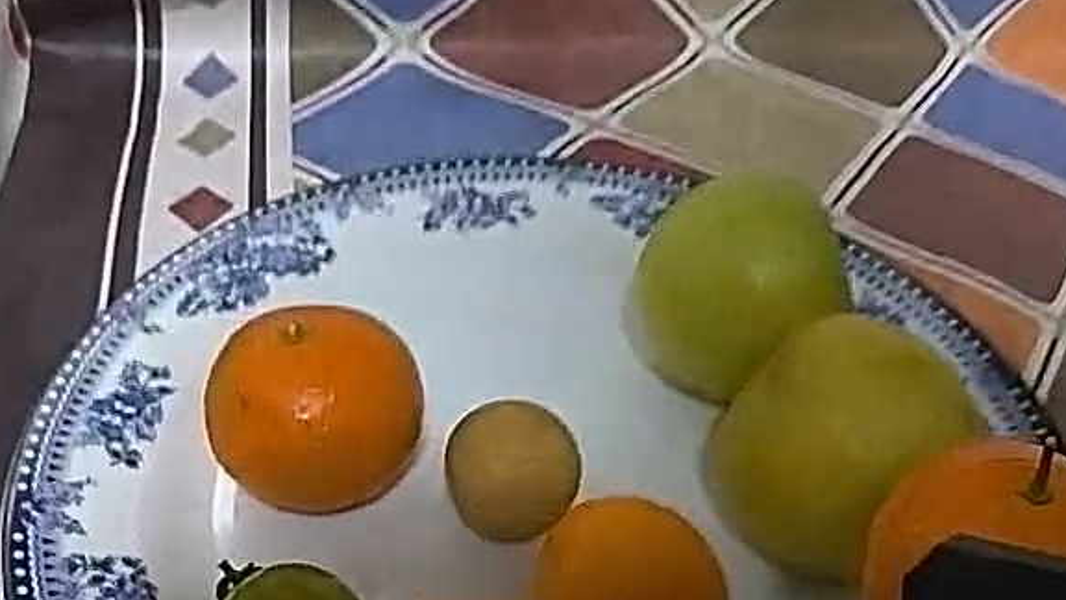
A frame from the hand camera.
Q: For a person standing where the camera is and facing the same way, which hand, right or left, is nearer to the small orange at (315, 395)?
A: left
Q: Scanning this photo from top to bottom, which of the small yellow fruit at (509, 462) or the green fruit at (746, 262) do you reach last?
A: the small yellow fruit
Q: If this photo were flipped left-to-right, would the green fruit at (746, 262) appear to the left or right of the small orange at (315, 395)?
A: left
Q: If you're looking at the small yellow fruit at (509, 462) in the image and want to look at the green fruit at (746, 262) next, which way do you shift your gaze, left or right?
A: right
Q: If the picture were flipped upside down, would the green fruit at (746, 262) be below the small yellow fruit at (509, 462)?
A: yes
